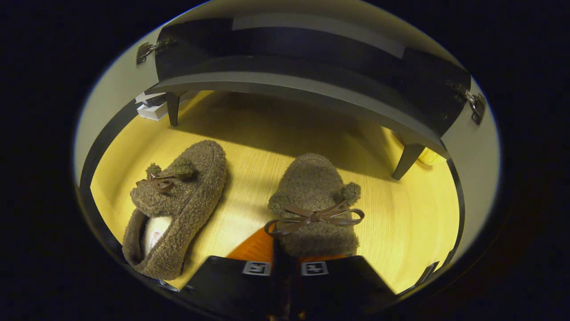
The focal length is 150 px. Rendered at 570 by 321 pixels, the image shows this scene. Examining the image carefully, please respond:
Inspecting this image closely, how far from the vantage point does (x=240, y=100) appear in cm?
30.4

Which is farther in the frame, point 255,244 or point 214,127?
point 214,127

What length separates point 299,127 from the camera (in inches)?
10.33

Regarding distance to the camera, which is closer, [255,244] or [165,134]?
[255,244]

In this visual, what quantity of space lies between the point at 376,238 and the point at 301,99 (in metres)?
0.23

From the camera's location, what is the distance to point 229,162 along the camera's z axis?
0.20 metres

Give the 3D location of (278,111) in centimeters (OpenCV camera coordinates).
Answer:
(-1.3, -12.9, 28.9)

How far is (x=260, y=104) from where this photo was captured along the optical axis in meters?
0.30

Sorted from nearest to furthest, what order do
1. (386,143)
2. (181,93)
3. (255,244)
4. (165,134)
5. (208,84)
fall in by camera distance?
(255,244)
(208,84)
(181,93)
(165,134)
(386,143)

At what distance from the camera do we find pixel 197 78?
128 millimetres

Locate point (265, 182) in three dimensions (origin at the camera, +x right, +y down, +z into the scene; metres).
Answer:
(-0.026, 0.027, 0.185)

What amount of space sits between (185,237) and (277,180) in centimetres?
13.8

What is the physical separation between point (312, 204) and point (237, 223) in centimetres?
9.2

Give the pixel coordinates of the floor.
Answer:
(400, 223)

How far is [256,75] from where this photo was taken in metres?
0.14

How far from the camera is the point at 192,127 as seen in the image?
9.03 inches

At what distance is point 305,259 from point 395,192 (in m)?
0.22

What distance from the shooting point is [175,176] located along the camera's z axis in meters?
0.10
